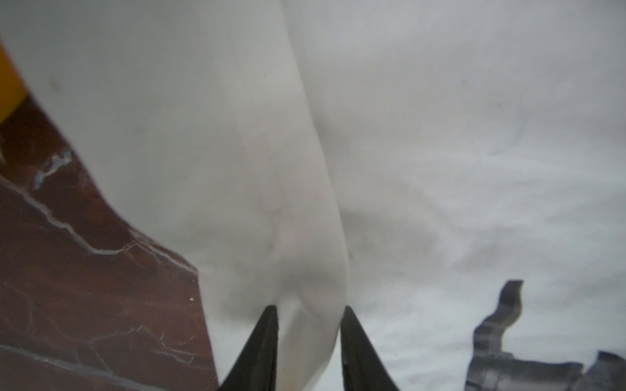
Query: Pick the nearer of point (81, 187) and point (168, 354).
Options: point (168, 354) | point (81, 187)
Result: point (81, 187)
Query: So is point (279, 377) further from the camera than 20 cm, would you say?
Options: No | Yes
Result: No
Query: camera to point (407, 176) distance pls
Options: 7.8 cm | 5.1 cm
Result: 7.8 cm
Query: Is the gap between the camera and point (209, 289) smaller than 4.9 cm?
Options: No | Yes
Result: No
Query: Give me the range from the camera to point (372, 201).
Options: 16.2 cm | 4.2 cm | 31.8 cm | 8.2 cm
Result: 8.2 cm
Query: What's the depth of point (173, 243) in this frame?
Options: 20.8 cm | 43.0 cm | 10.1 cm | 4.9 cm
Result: 10.1 cm
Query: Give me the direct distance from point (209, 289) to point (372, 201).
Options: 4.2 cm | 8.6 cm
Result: 8.6 cm
